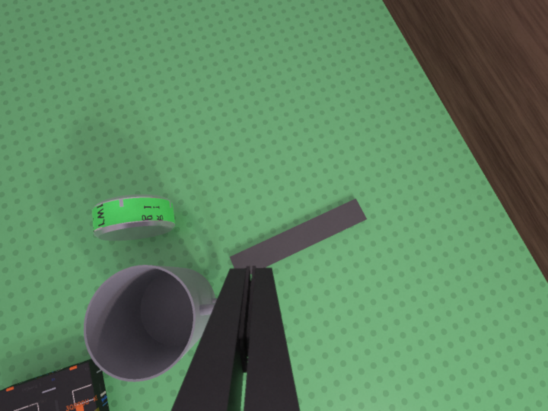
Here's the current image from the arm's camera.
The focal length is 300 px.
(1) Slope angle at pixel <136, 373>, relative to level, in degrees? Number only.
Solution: 90
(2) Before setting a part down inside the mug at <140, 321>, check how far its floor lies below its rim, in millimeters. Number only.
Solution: 110
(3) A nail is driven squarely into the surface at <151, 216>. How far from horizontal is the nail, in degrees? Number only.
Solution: 46
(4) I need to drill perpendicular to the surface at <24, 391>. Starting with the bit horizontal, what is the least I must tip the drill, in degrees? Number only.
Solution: 90
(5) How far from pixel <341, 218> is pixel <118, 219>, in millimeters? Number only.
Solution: 261
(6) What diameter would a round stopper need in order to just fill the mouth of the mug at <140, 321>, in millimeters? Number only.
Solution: 91
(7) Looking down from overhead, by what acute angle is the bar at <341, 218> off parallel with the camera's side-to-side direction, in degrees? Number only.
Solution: 25
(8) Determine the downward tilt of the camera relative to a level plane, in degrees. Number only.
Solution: 77
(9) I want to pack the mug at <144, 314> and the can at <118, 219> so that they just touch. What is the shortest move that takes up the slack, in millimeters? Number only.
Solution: 43
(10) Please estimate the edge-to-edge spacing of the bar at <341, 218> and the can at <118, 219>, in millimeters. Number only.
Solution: 77
